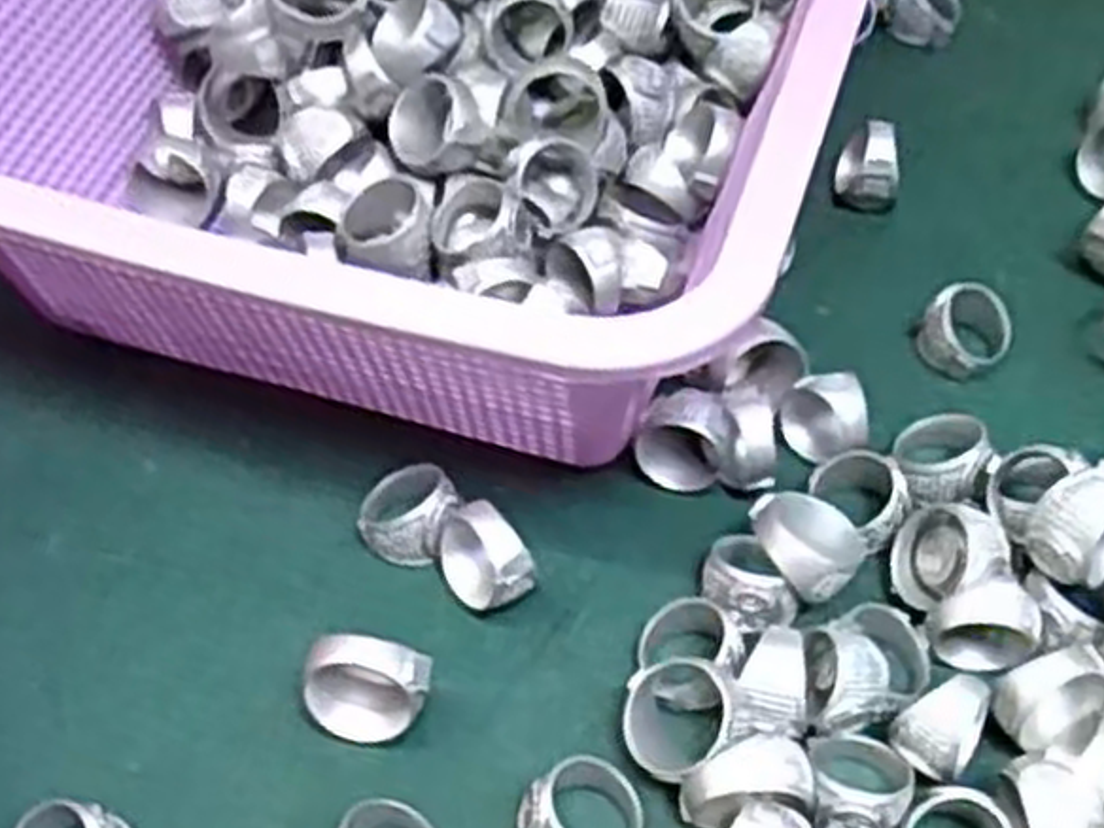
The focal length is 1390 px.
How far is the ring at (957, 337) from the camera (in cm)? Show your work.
Opposite edges: (963, 281), (963, 380)
Physical span ≈ 2.8 cm
Apparent span = 380 − 281 = 99 px
Distance = focal length × physical span / apparent span = 1390 × 2.8 / 99 = 39.3 cm
